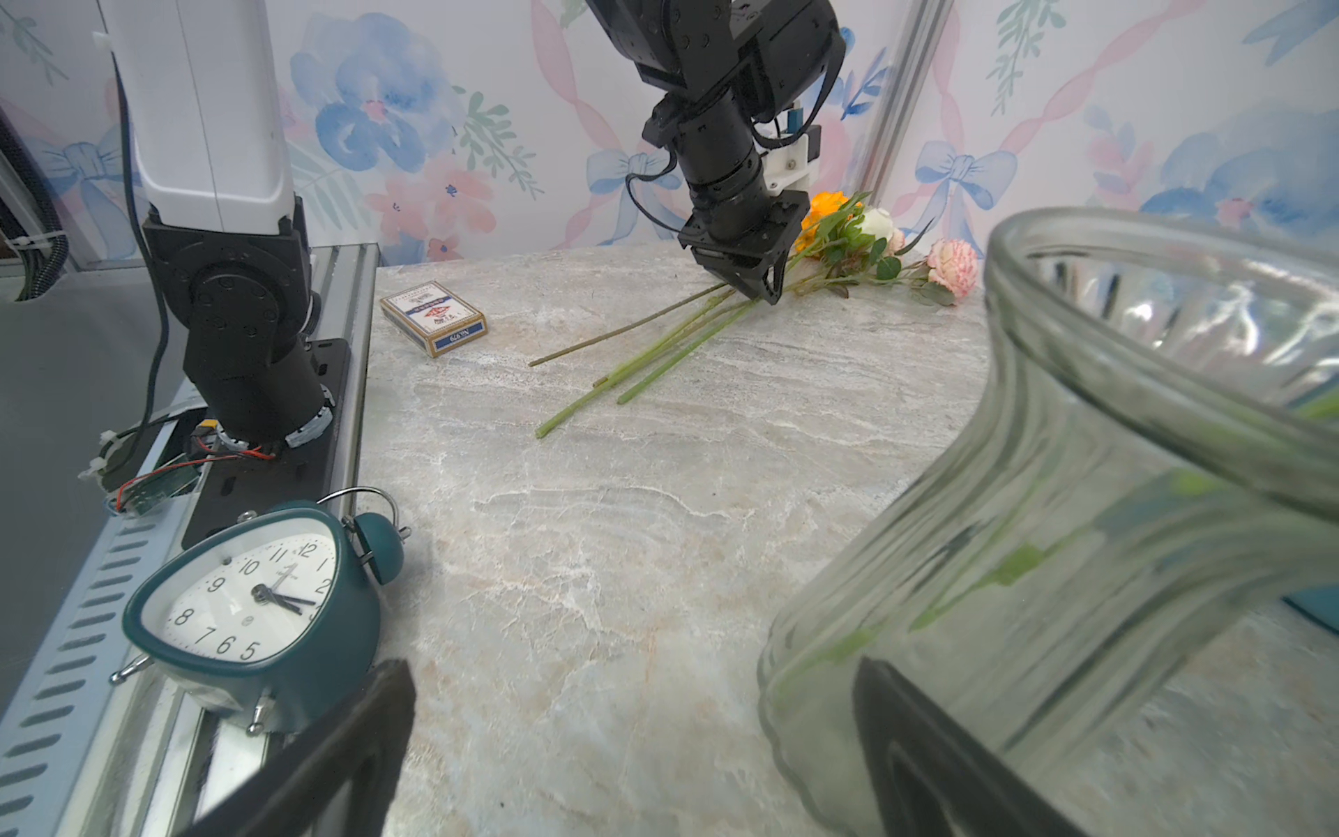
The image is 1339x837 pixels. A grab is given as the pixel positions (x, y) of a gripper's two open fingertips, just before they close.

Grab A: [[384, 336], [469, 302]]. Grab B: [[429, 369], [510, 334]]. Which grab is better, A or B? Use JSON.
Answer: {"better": "A", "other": "misses"}

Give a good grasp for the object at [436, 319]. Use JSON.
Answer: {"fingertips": [[395, 341], [492, 320]]}

